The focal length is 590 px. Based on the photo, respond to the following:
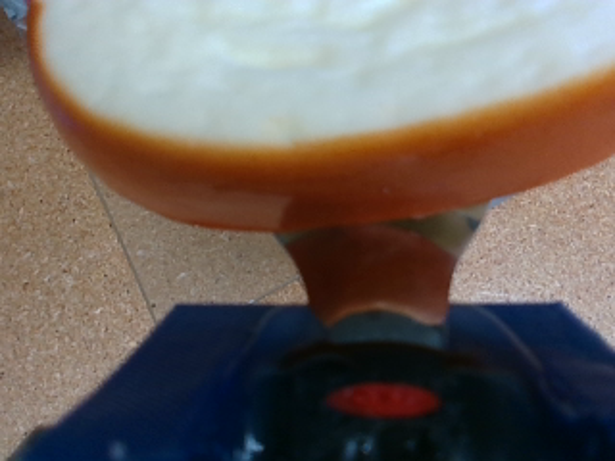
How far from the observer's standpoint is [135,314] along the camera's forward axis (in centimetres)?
27.9

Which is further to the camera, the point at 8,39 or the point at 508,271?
the point at 8,39

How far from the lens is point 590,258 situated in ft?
0.88

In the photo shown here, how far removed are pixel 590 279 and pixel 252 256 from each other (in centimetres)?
15.5

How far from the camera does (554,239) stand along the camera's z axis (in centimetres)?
27.3

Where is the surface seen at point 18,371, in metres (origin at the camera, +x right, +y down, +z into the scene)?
(-0.140, 0.066, 0.276)

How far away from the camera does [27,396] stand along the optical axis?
27.3cm

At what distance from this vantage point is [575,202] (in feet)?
0.90

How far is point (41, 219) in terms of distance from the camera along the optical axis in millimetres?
293

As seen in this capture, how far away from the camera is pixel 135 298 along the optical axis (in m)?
0.28

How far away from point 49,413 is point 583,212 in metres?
0.26

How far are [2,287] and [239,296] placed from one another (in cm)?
11.6

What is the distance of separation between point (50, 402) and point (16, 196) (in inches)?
4.07

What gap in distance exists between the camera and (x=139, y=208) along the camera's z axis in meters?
0.29

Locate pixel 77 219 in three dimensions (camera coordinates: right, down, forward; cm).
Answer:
(-11.8, -0.5, 29.2)

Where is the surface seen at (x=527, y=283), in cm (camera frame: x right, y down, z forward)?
(9.6, 2.5, 26.9)

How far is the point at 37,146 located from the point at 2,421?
13.4 cm

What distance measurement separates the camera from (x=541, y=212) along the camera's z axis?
10.86 inches

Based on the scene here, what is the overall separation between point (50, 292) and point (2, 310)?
24mm

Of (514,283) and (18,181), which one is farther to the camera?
(18,181)
